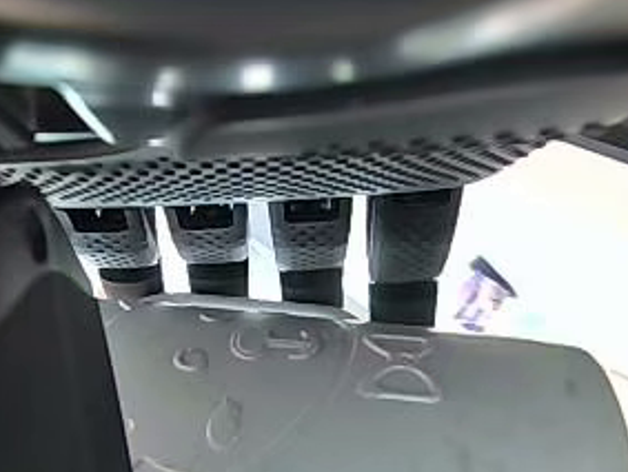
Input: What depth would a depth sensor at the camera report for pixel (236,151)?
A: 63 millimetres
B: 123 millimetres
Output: A
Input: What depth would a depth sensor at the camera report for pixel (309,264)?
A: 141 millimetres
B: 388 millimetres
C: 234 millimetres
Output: A
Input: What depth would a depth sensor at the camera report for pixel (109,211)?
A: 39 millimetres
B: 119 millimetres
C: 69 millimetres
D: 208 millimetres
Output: B
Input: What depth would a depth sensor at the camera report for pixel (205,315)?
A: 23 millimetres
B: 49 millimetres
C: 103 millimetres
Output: C
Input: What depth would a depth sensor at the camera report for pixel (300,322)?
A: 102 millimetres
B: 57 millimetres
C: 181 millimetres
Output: A
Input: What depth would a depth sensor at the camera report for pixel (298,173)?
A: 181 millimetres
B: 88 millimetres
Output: B
